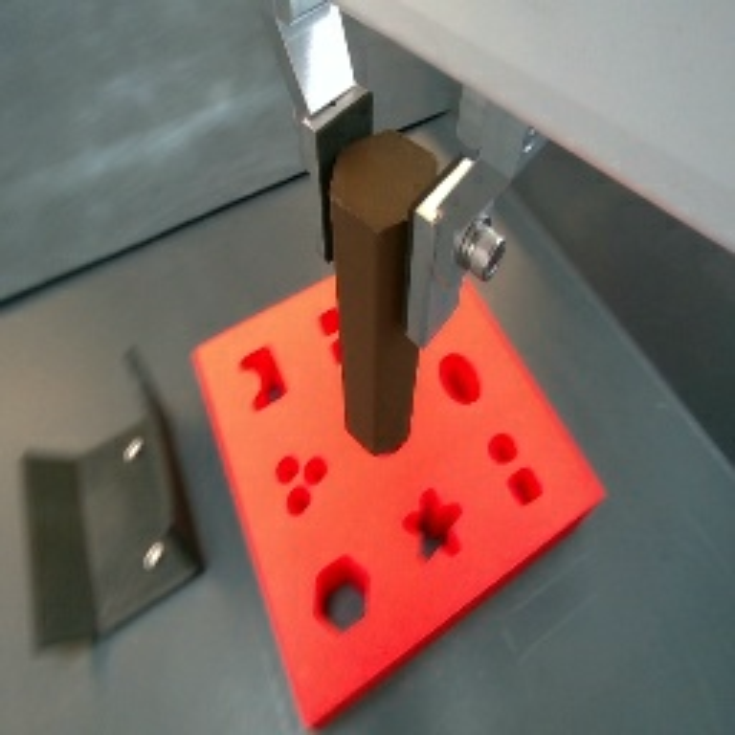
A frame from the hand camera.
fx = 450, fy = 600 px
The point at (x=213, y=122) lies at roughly 0.489 metres from the camera.
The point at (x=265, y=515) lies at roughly 0.307 metres from the camera.
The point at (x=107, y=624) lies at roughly 0.318 metres from the camera.
